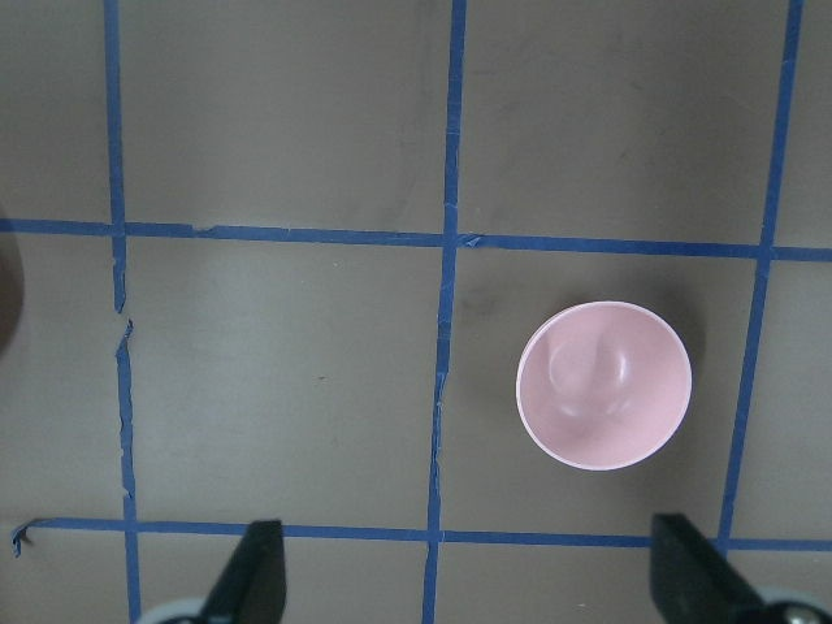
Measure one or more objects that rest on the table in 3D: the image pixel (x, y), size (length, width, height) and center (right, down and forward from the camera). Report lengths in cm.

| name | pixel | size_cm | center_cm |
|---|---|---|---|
| pink bowl | [601, 385] | [11.8, 10.6, 5.0] | [13.4, 5.2, 44.2] |

